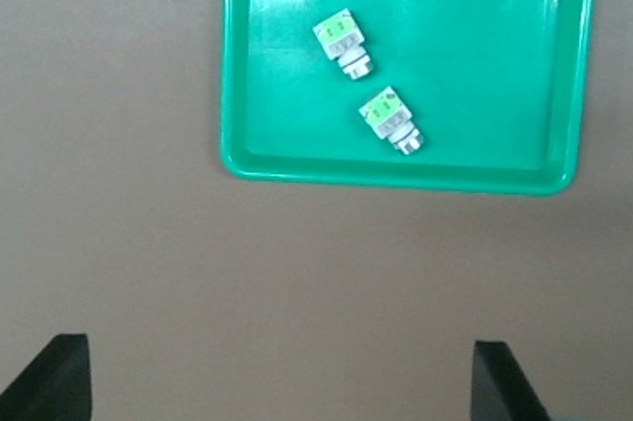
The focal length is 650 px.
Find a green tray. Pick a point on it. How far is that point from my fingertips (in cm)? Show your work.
Where the fingertips would meet: at (281, 378), depth: about 16.4 cm
Green tray: at (469, 7), depth: about 61.6 cm
Ahead = object depth - fingertip depth = 61.6 - 16.4 = 45.2 cm
Right of the fingertips: about 14.9 cm
Down from the fingertips: about -18.1 cm
Distance = sqrt(ahead^2 + right^2 + down^2) = sqrt(45.2^2 + 14.9^2 + (-18.1)^2) = 50.9 cm
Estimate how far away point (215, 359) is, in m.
0.69
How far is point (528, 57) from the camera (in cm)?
62.1
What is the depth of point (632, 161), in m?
0.63
